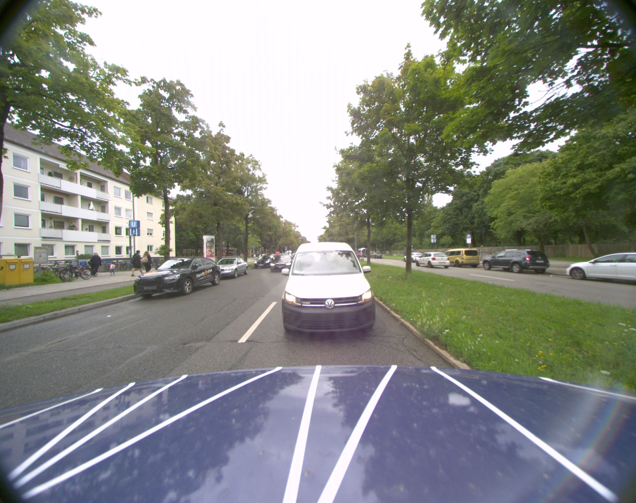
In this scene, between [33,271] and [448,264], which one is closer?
[33,271]

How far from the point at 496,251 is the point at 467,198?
16117 millimetres

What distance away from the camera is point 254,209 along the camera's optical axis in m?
24.0

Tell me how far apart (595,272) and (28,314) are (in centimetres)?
2252

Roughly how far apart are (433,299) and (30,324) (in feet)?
35.7

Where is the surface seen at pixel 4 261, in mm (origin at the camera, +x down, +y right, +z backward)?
(735, -29436, -20888)

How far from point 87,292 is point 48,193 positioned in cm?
2724

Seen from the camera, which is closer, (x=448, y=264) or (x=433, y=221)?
(x=448, y=264)

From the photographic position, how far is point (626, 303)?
6.73 metres

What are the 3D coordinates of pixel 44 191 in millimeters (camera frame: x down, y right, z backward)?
(-6995, -30730, -24989)

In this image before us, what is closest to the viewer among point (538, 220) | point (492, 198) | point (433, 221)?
point (538, 220)

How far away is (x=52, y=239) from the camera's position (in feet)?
81.2

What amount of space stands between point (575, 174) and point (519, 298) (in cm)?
1616

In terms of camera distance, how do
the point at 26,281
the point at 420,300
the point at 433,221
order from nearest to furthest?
the point at 420,300 < the point at 26,281 < the point at 433,221

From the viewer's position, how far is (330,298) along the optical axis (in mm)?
3833

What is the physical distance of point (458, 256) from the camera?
21652mm

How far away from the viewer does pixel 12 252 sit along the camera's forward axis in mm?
21483

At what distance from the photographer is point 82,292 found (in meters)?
10.1

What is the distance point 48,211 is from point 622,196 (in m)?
48.9

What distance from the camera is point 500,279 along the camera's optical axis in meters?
12.5

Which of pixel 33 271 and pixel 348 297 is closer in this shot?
pixel 348 297

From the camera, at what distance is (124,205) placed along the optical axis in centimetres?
3440

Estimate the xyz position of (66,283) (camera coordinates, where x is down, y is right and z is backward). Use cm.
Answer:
(158, -1368, -1208)
